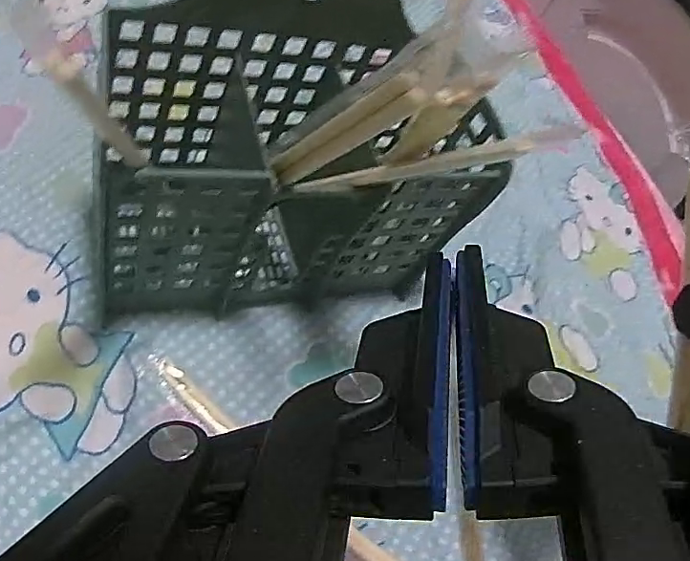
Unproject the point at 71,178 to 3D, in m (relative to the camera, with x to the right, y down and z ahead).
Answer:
(-0.150, -0.047, 0.293)

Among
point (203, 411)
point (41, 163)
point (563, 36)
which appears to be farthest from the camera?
point (563, 36)

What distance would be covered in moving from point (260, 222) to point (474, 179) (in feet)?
0.317

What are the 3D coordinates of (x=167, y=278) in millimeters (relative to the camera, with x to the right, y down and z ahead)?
(-78, 2, 253)

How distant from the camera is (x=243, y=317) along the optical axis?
0.294 m

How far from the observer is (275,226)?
246 millimetres

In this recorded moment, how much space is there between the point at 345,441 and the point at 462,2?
0.781 feet

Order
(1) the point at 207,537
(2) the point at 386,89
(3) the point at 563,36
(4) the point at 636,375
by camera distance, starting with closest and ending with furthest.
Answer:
1. (1) the point at 207,537
2. (2) the point at 386,89
3. (4) the point at 636,375
4. (3) the point at 563,36

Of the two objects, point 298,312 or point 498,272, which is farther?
point 498,272

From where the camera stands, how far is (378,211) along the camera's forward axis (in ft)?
0.834

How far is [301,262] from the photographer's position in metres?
0.279

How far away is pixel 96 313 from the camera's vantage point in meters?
0.263

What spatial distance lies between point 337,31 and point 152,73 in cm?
8.6

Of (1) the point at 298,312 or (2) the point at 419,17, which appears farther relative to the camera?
(2) the point at 419,17

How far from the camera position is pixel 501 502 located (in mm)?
74

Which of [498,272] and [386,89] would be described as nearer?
[386,89]

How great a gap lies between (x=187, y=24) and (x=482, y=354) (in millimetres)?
191

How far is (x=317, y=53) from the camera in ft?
0.836

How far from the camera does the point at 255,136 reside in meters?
0.220

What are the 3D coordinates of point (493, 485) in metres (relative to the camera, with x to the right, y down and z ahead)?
(0.018, 0.028, 0.073)

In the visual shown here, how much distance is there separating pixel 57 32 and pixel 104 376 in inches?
9.21

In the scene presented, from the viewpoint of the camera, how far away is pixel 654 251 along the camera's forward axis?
1.499ft

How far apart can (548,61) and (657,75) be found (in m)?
0.149
